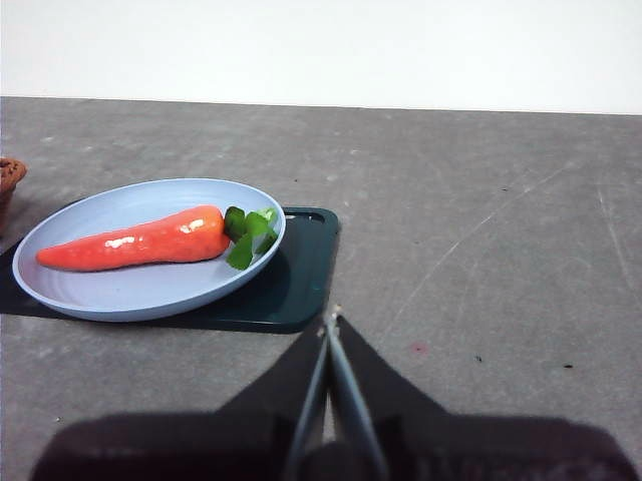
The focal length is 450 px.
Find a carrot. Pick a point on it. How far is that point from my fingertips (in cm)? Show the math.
Where the fingertips would meet: pixel (332, 347), depth ≈ 12.3 cm
Carrot: pixel (188, 235), depth ≈ 33.4 cm
Ahead = object depth - fingertip depth = 33.4 - 12.3 = 21.1 cm
Right of the fingertips ≈ -10.5 cm
Down from the fingertips ≈ -3.2 cm
Total distance = √(ahead² + right² + down²) = √(21.1² + (-10.5)² + (-3.2)²) = 23.8 cm
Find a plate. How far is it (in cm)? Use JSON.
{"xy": [152, 291], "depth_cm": 32.6}
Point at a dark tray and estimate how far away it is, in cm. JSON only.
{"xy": [286, 296], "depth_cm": 32.4}
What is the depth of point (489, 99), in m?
0.699
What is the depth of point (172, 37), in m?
0.707
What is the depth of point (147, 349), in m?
0.287
